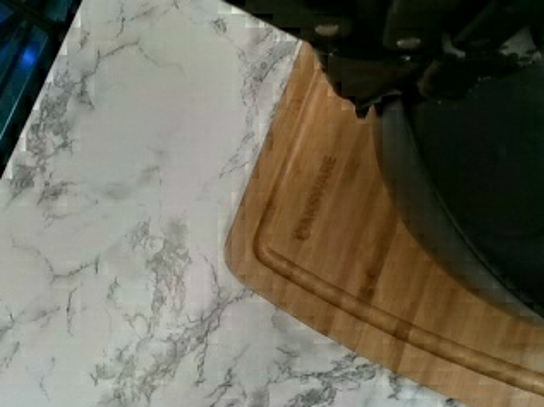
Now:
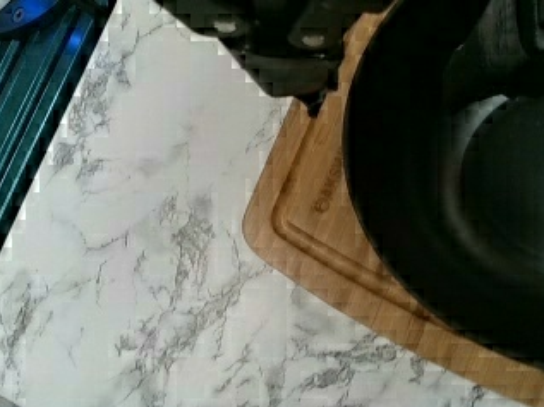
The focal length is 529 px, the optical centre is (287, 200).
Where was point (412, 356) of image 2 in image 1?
[390, 373]
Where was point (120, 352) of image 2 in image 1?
[97, 382]
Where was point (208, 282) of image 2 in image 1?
[187, 308]
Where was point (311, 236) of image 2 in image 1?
[294, 263]
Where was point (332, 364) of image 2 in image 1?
[314, 385]
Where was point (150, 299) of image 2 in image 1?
[125, 327]
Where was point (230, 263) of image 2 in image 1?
[209, 288]
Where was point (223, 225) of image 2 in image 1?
[200, 251]
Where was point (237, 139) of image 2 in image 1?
[211, 165]
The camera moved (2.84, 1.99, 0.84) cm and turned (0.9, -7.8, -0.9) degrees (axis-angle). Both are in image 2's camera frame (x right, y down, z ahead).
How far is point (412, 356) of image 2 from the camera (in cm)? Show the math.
In image 1: (390, 373)
Lens distortion: small
Without the rotation = (390, 373) rotated by (-0.9, 7.8, 0.9) degrees = (465, 391)
Parallax in x = 465 - 412 = 53 px
Pixels from centre = 465 - 287 = 178 px
Depth = (focal length * move right - pixels from centre * move ahead) / parallax = (529 * 2.84 - 178 * 0.84) / 53 = (1502.36 - 149.52) / 53 = 1352.84 / 53 = 25.5 cm
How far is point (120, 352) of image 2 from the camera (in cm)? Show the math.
In image 1: (97, 382)
Lens distortion: small
Without the rotation = (97, 382) rotated by (-0.9, 7.8, 0.9) degrees = (171, 382)
Parallax in x = 171 - 120 = 51 px
Pixels from centre = 171 - 287 = -116 px
Depth = (focal length * move right - pixels from centre * move ahead) / parallax = (529 * 2.84 - (-116) * 0.84) / 51 = (1502.36 - (-97.44)) / 51 = 1599.8 / 51 = 31.4 cm
